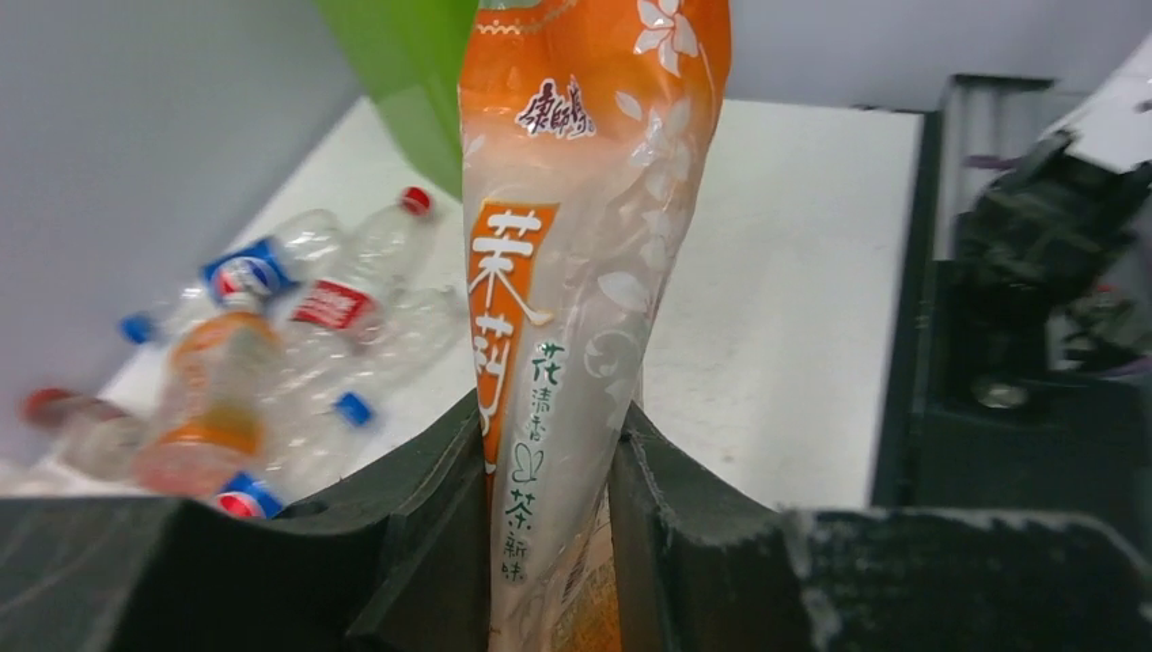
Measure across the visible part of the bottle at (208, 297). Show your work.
Real size ≈ 23.7 cm
Edges: (130, 341), (339, 227)
Size in the image = √((339 − 130)² + (341 − 227)²) = 238 px
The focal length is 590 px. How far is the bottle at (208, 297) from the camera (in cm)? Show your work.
Depth = focal length × real size ÷ size in the image = 590 × 23.7 ÷ 238 = 58.8 cm
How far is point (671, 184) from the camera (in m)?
0.104
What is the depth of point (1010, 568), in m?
0.031
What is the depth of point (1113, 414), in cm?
40.7
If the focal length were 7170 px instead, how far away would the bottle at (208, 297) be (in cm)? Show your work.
Depth = focal length × real size ÷ size in the image = 7170 × 23.7 ÷ 238 = 714.0 cm
